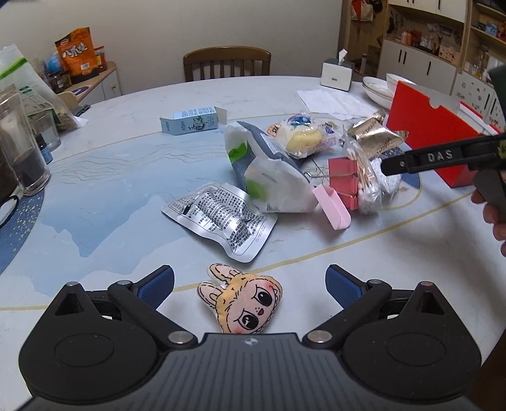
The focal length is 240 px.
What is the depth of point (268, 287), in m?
0.156
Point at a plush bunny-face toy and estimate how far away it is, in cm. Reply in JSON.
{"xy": [242, 300], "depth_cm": 14.5}
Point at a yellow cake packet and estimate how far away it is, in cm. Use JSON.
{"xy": [304, 136], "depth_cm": 28.2}
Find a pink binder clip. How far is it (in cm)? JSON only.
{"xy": [343, 180], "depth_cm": 22.7}
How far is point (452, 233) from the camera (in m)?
0.221
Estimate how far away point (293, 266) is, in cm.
19.7
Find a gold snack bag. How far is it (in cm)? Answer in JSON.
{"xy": [373, 133], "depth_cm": 27.9}
